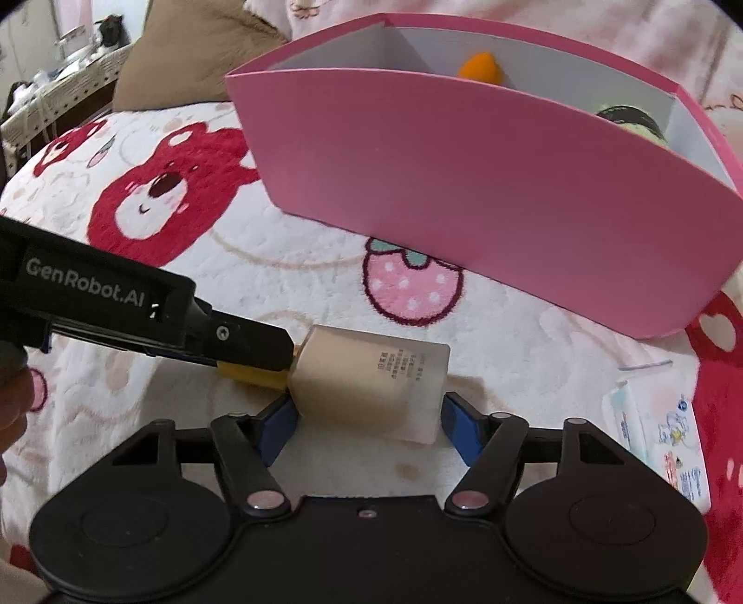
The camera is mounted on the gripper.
Using a depth slice that isolates whichever of the orange sponge and the beige bottle at [372, 386] is nearer, would the slice exclude the beige bottle at [372, 386]? no
In a right-to-left scan of the image, is the brown cushion at [195, 51] met after or before the midpoint? after
If this image loads line by line from the top down, which of the orange sponge or the beige bottle at [372, 386] appears on screen first? the orange sponge
